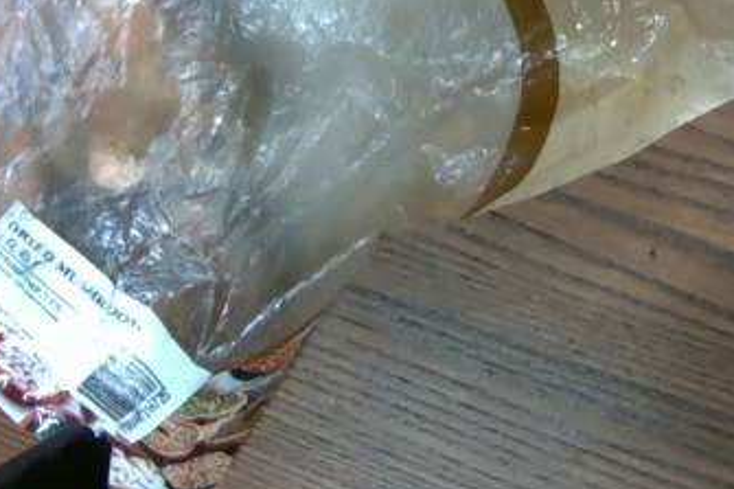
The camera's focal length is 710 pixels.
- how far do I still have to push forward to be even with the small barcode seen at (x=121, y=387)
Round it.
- 4 centimetres
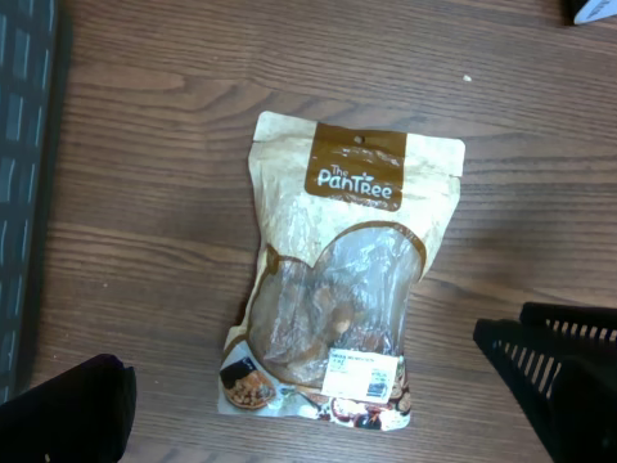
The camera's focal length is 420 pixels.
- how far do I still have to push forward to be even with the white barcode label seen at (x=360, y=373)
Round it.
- 15 centimetres
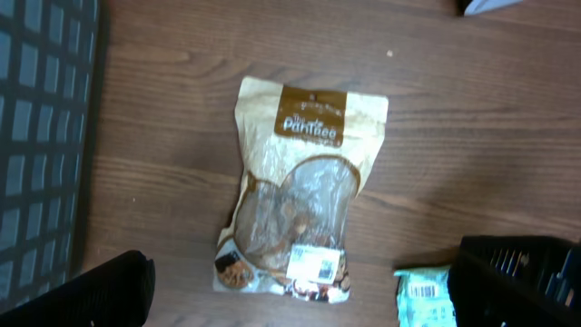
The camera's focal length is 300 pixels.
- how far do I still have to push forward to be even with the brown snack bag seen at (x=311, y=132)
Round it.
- 21 centimetres
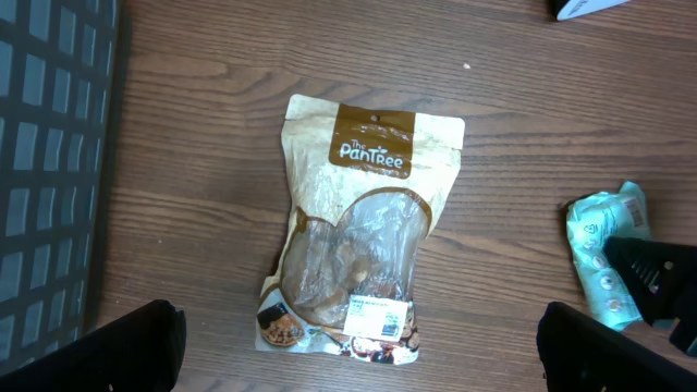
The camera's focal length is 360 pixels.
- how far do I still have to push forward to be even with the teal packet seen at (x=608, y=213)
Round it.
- 21 centimetres
